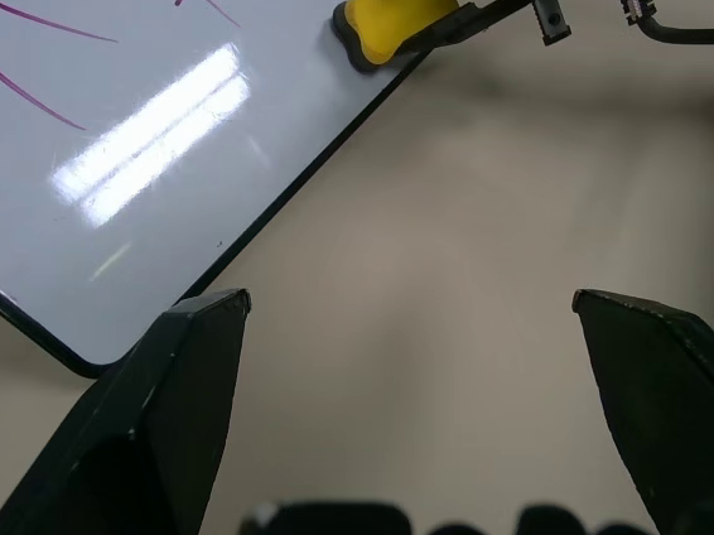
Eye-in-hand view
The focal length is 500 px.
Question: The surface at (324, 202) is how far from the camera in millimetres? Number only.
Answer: 233

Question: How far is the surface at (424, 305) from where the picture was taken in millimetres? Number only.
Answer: 208

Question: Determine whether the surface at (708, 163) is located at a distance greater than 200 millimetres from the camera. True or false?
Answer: true

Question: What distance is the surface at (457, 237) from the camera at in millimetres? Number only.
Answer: 230

